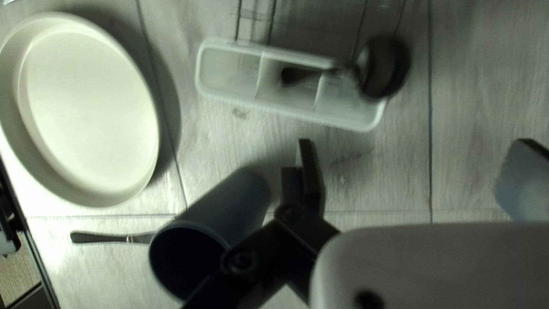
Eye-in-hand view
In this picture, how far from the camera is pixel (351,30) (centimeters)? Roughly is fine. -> 32 centimeters
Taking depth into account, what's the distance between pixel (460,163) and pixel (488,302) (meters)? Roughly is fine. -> 0.31 meters
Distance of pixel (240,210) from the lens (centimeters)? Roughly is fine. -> 29 centimeters
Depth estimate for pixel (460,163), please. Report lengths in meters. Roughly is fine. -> 0.34 meters
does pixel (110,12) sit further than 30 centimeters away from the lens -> Yes
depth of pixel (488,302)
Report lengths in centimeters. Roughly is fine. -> 7 centimeters
